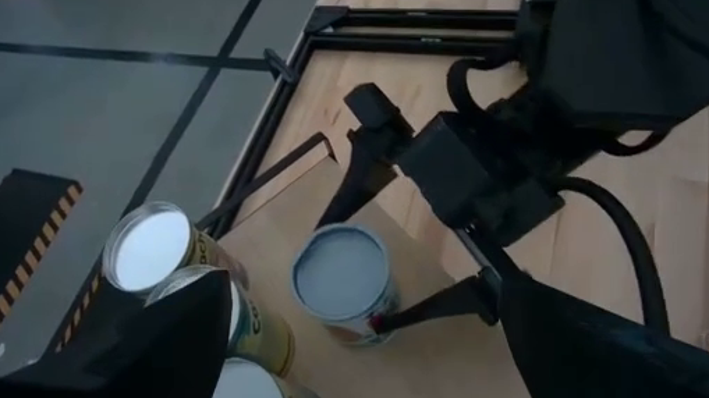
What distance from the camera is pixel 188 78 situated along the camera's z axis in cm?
210.9

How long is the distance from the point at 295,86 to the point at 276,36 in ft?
5.178

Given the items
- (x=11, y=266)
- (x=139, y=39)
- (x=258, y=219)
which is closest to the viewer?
(x=258, y=219)

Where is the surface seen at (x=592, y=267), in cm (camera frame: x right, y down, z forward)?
(24.5, 7.1, 47.0)

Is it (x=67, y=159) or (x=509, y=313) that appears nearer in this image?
(x=509, y=313)

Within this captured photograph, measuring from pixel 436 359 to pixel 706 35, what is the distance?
239mm

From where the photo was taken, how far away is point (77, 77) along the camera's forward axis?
229.8 cm

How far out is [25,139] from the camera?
210.3 centimetres

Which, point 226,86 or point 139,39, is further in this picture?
point 139,39

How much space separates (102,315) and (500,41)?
4.906 ft

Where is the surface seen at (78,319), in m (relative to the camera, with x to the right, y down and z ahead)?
(-0.959, 0.418, 1.497)

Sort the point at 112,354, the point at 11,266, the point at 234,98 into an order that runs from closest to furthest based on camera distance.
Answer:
1. the point at 112,354
2. the point at 11,266
3. the point at 234,98

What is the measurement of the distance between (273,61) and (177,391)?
68.1 centimetres

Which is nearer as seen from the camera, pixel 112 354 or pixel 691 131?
pixel 112 354

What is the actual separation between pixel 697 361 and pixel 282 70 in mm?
680

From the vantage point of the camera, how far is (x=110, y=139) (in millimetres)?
1998

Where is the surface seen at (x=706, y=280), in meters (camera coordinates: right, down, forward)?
(0.340, 0.079, 0.443)

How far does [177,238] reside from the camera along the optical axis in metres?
0.293

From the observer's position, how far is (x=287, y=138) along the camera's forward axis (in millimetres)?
647

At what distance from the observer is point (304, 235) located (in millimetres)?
387

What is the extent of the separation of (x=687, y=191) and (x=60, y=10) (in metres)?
3.248

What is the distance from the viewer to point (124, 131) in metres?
2.008

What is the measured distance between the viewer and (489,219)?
0.647ft
